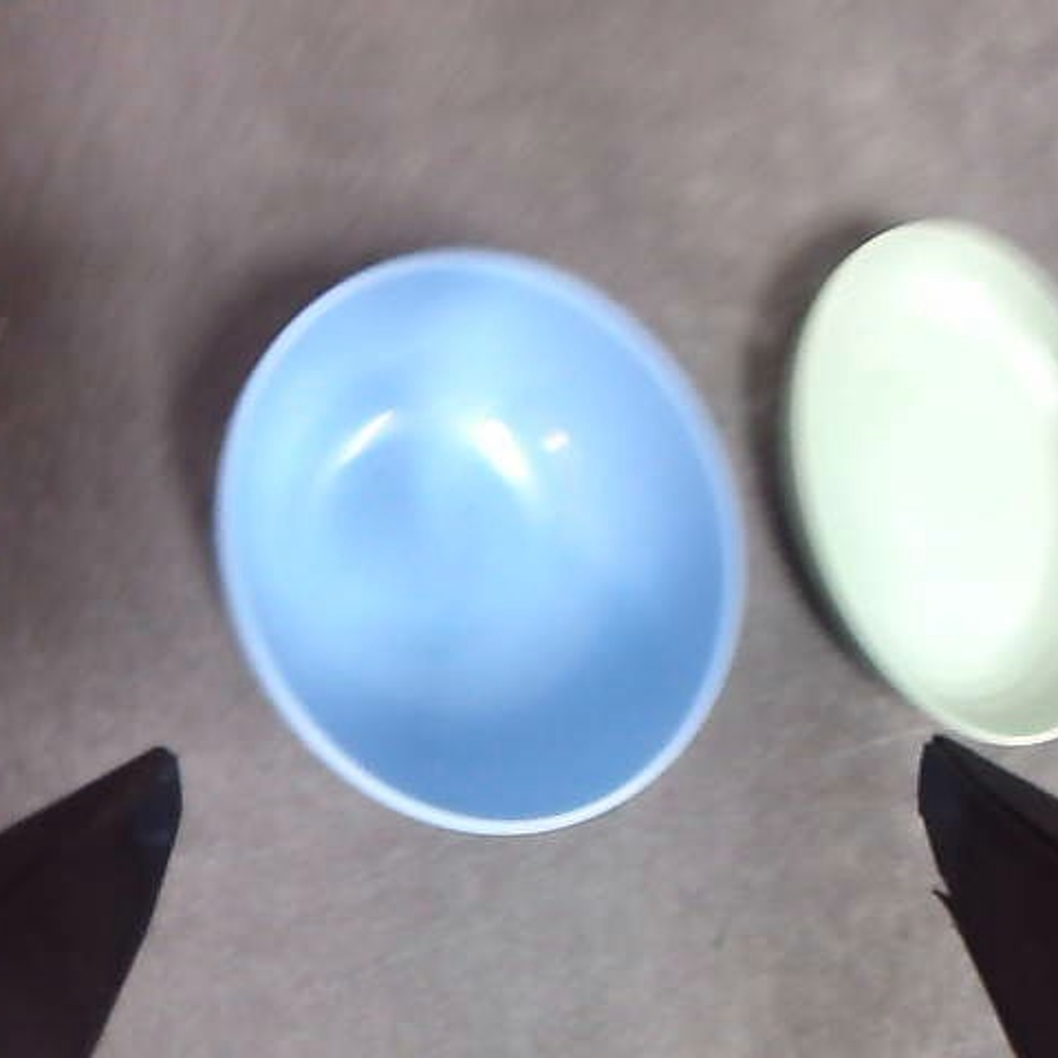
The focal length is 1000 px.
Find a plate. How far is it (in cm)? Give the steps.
Location: (968, 477)
Edge pixels: (879, 234), (1048, 740)
Apparent span = √((1048 - 879)² + (740 - 234)²) = 533 px
Actual span ≈ 19.7 cm
Depth = focal length · actual span / apparent span = 1000 · 19.7 / 533 = 37.0 cm
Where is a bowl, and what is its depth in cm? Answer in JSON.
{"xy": [483, 536], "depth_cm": 28.6}
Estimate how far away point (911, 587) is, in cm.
37.7
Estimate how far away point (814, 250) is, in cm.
39.1
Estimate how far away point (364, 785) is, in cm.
21.4
